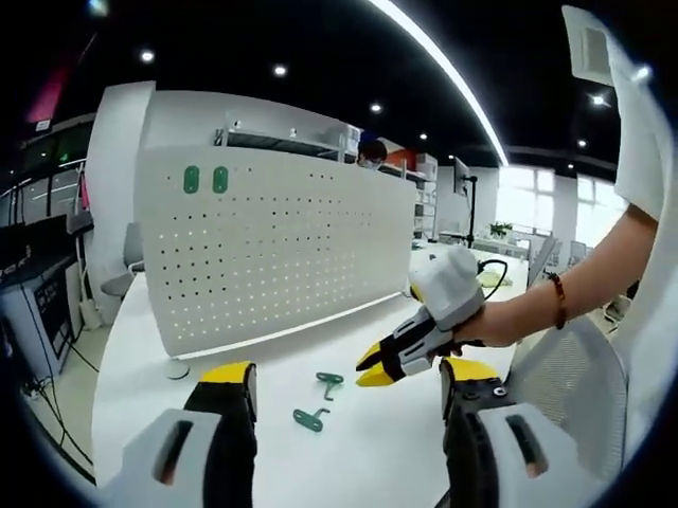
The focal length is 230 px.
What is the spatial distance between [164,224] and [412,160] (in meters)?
5.251

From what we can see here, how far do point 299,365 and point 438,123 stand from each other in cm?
474.1

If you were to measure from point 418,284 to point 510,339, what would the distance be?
134mm

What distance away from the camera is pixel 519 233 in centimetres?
424.2

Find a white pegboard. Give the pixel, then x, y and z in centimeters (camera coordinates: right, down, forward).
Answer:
(277,254), at (-12.9, -0.9, 41.4)

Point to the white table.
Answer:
[139,370]

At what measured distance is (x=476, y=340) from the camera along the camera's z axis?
0.228m

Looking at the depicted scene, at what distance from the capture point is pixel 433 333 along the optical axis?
226mm

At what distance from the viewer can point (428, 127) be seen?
150.97 inches

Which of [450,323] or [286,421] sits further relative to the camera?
[286,421]

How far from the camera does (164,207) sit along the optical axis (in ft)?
0.848

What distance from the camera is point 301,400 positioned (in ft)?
0.920

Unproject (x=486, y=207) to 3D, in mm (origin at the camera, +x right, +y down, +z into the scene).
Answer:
(3608, -1303, 4760)

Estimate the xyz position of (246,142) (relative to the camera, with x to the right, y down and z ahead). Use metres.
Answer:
(-1.122, -1.334, 2.127)

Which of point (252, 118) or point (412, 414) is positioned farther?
point (252, 118)

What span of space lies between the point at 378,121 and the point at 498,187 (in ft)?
11.321

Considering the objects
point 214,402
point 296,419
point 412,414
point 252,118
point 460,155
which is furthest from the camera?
point 460,155

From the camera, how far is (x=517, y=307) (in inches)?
7.60

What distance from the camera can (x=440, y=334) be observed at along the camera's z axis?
0.217m
